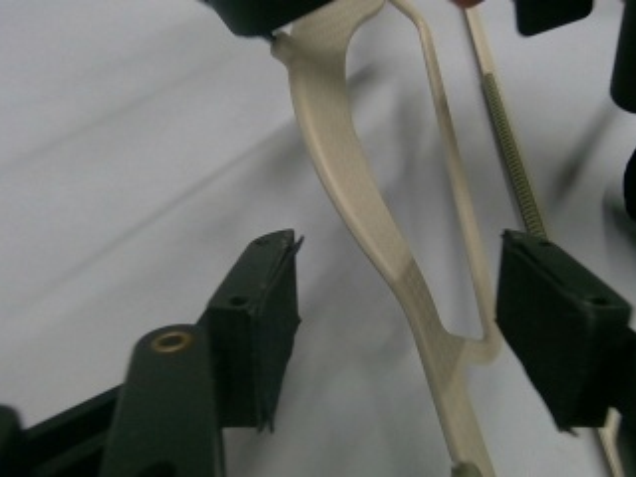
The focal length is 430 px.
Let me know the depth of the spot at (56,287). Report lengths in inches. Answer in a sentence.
Seen from the camera, the spot at (56,287) lies at a depth of 4.9 in.
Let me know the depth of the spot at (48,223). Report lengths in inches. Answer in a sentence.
Seen from the camera, the spot at (48,223) lies at a depth of 5.2 in.
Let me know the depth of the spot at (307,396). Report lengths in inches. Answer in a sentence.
Seen from the camera, the spot at (307,396) lies at a depth of 4.8 in.
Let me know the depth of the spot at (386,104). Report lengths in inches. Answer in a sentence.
Seen from the camera, the spot at (386,104) lies at a depth of 7.5 in.
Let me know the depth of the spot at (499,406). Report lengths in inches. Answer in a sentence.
Seen from the camera, the spot at (499,406) lies at a depth of 5.2 in.
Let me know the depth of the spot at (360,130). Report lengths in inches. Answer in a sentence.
Seen from the camera, the spot at (360,130) lies at a depth of 7.1 in.
